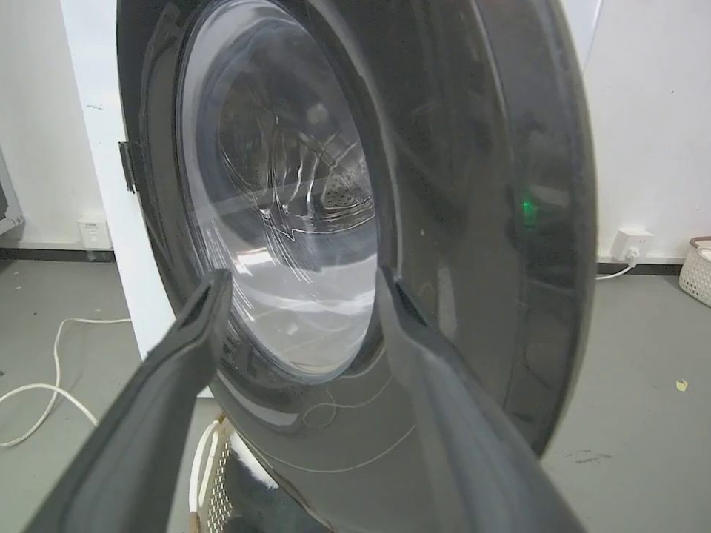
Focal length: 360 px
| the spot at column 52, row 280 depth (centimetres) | 98.3 |
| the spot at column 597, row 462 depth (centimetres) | 67.2 |
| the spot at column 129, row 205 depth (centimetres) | 45.5 |
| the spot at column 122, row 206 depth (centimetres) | 45.6 |
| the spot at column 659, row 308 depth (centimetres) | 111.6 |
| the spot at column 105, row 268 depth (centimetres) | 106.0 |
